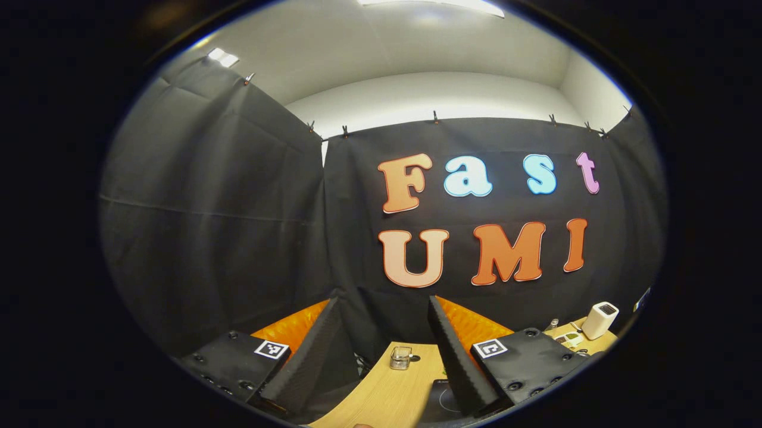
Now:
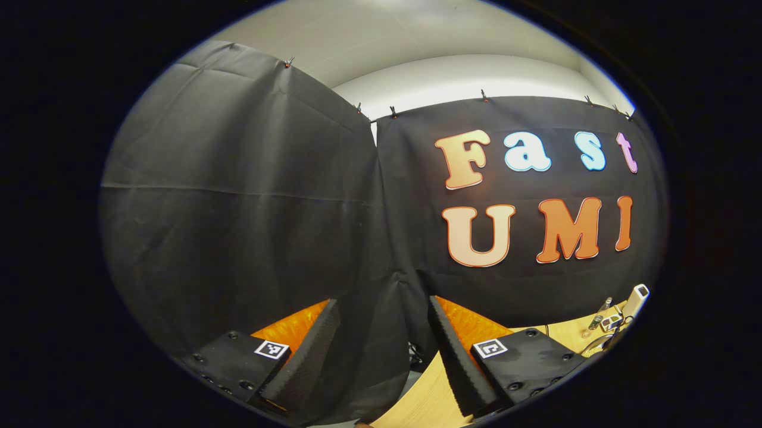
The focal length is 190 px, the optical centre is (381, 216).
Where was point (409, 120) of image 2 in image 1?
[358, 141]
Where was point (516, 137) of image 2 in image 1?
[459, 162]
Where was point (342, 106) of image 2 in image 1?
[293, 126]
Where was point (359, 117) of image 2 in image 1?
[310, 137]
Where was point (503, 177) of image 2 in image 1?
[441, 202]
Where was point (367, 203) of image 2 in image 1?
[306, 223]
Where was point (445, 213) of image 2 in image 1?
[381, 235]
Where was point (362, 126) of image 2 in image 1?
[311, 145]
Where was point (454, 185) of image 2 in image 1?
[391, 209]
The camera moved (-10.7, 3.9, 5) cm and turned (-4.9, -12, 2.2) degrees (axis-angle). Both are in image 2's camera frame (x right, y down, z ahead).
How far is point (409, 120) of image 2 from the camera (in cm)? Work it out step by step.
Same point in image 1: (358, 141)
Lens distortion: too large to triangulate
Depth by eye ≈ 100.8 cm
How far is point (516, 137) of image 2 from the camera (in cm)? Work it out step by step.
Same point in image 1: (459, 162)
Lens distortion: too large to triangulate
Depth by eye ≈ 66.4 cm
